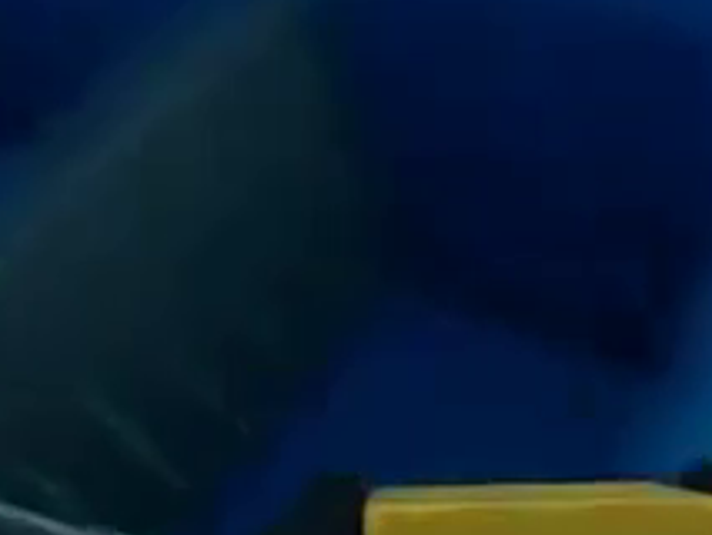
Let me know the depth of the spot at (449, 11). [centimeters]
Close to 34.1 centimeters.
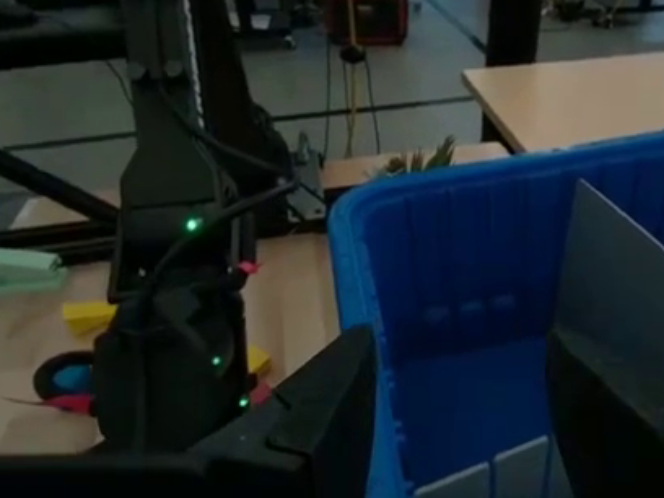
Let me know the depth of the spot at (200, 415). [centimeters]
Close to 29.2 centimeters.
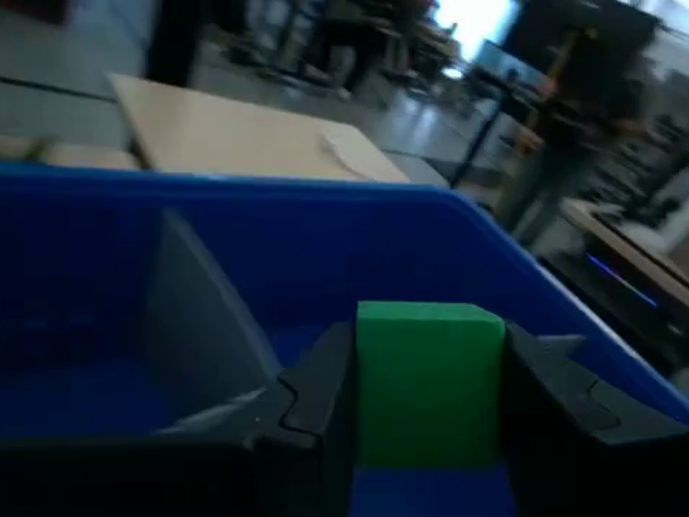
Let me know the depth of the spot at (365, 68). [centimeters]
Close to 381.0 centimeters.
